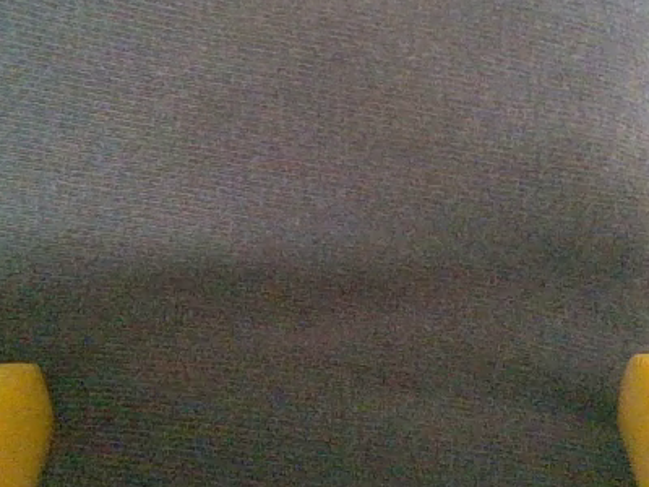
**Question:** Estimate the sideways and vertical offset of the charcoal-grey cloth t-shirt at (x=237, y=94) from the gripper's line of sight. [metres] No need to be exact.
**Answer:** left: 0.01, then up: 0.04

